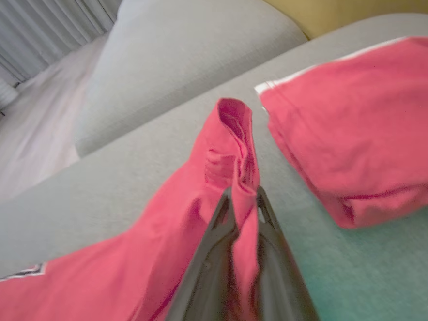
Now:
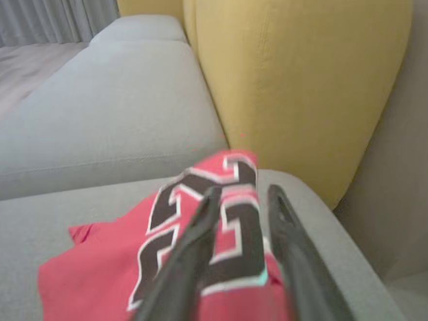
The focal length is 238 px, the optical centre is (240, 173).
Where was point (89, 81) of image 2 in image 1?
[139, 31]
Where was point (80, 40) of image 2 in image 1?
[104, 31]
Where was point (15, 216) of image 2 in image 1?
[145, 129]
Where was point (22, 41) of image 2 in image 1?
[60, 55]
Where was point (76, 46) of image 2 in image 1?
[104, 37]
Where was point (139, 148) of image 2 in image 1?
[218, 57]
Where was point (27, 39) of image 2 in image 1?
[63, 51]
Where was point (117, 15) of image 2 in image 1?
out of view
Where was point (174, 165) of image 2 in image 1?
[257, 62]
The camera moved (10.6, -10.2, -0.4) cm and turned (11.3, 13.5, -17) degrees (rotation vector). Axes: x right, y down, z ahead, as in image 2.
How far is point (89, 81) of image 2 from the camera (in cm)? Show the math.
Match in image 1: (139, 31)
Lens distortion: small
Corrected for the turn = (139, 31) rotated by (-11.3, -13.5, 17) degrees = (123, 46)
Disparity in y = 46 - 81 = -35 px
Pixels from centre = 46 - 173 = -127 px
Depth = (focal length · move down - pixels from centre · move ahead) / disparity = (238 · (-10.2) - (-127) · (-0.4)) / (-35) = (-2427.6 - 50.8) / (-35) = -2478.4 / (-35) = 70.8 cm
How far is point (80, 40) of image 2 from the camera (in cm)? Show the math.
Match in image 1: (104, 31)
Lens distortion: too large to triangulate
Depth by eye ≈ 289.4 cm
